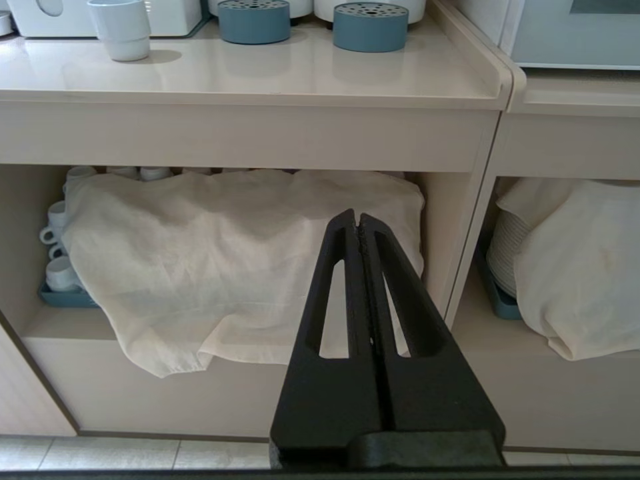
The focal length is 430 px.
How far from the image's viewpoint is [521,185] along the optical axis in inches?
31.31

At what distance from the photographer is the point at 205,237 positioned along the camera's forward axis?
0.82 meters

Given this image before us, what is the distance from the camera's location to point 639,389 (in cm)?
89.6

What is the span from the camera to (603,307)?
82.4 cm

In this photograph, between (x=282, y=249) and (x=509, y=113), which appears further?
(x=282, y=249)

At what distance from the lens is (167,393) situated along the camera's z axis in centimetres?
96.5

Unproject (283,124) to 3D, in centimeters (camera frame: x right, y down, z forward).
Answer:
(-4.8, -14.9, 55.7)

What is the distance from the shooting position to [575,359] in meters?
0.82

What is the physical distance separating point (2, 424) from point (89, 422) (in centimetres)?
21.2

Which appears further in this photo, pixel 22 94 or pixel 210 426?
pixel 210 426

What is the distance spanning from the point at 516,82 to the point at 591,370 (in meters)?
0.65

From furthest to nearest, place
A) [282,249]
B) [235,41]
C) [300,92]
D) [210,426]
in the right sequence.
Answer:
1. [210,426]
2. [282,249]
3. [235,41]
4. [300,92]

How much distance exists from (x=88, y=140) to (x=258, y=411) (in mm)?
701

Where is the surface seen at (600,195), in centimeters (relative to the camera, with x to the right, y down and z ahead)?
(47.4, -7.6, 72.8)

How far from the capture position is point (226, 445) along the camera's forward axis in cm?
109.3

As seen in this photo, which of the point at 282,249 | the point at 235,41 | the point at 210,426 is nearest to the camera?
the point at 235,41

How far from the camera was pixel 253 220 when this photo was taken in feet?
2.69

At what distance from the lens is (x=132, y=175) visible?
951 millimetres

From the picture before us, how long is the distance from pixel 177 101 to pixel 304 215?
330mm

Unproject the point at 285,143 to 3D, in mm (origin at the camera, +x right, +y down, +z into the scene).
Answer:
(-47, -128, 576)

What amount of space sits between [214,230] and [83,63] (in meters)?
0.34

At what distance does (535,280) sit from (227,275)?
1.927 feet

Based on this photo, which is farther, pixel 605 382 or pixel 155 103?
pixel 605 382
